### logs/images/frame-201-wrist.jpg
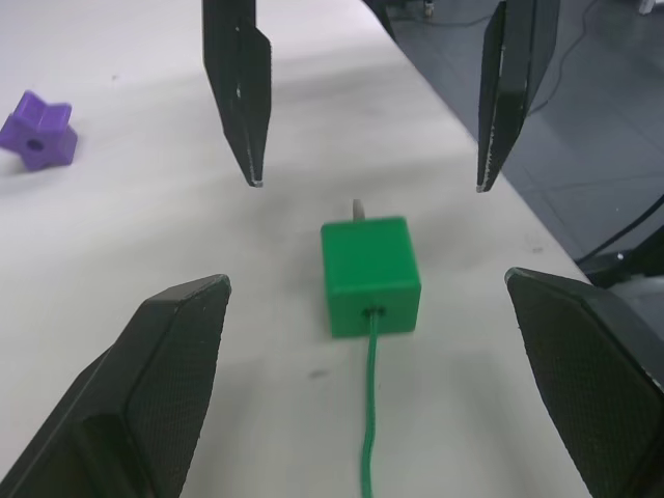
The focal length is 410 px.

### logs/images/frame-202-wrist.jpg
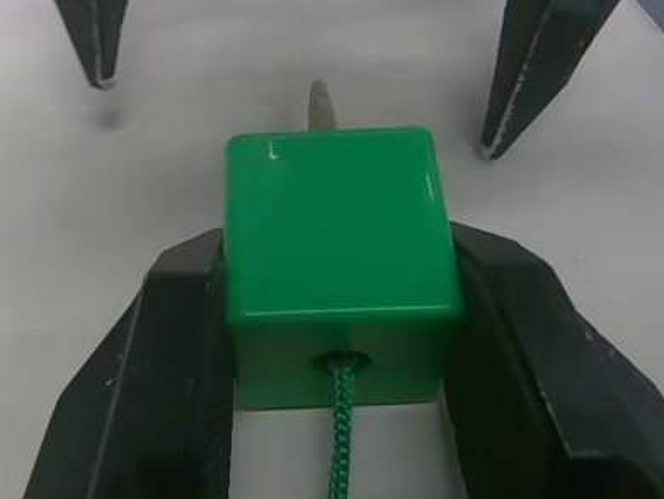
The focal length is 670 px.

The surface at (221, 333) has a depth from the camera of 7.6 cm.
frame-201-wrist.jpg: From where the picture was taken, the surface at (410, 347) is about 13.6 cm away.
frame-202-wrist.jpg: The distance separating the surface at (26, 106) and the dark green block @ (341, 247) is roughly 8.8 cm.
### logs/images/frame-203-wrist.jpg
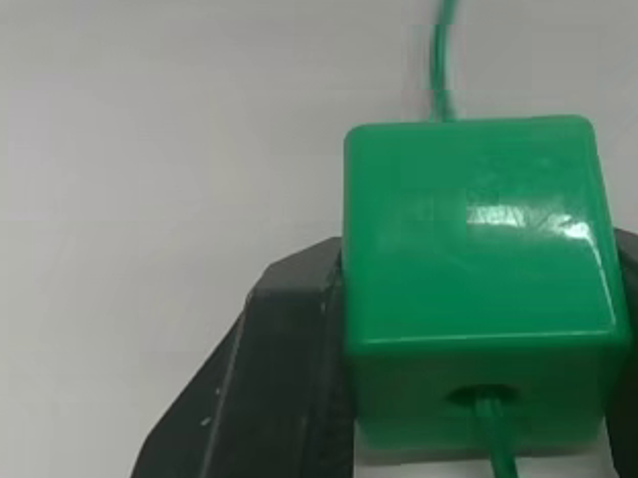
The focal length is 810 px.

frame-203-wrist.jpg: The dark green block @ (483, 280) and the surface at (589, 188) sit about 1.6 cm from each other.
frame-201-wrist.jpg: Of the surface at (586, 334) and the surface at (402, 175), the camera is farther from the surface at (402, 175).
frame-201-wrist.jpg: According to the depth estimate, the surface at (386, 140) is 21.8 cm from the camera.
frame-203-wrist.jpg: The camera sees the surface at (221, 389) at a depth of 7.0 cm.
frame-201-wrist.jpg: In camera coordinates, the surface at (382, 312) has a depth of 13.0 cm.
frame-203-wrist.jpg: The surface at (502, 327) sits 7.5 cm from the camera.
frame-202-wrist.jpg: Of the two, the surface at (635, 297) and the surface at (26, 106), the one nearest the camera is the surface at (635, 297).
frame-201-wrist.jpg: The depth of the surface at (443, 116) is 23.1 cm.
